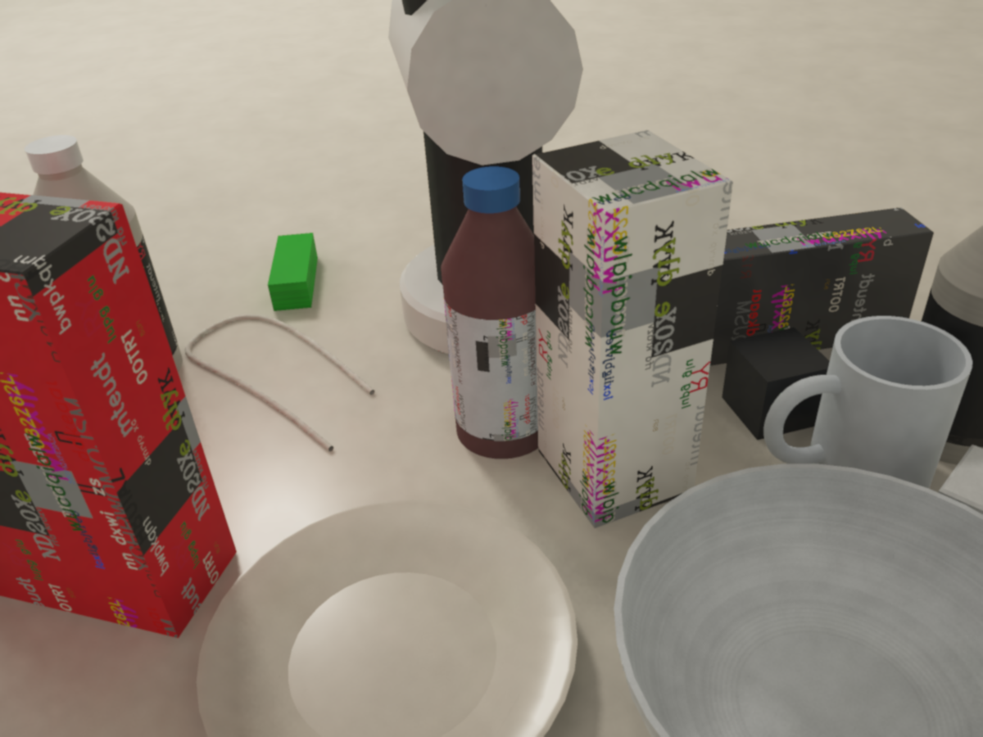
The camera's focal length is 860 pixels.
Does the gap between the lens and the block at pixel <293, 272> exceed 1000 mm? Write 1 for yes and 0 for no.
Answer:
0
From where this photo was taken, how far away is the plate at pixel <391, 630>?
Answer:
428 mm.
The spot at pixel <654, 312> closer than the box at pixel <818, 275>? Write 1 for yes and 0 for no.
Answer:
1
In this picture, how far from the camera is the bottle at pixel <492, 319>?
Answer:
471 mm.
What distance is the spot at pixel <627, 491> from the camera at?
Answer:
475 mm.
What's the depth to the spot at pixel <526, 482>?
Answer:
514 mm.
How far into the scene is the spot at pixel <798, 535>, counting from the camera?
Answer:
434 mm.
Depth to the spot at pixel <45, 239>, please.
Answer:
330 mm.
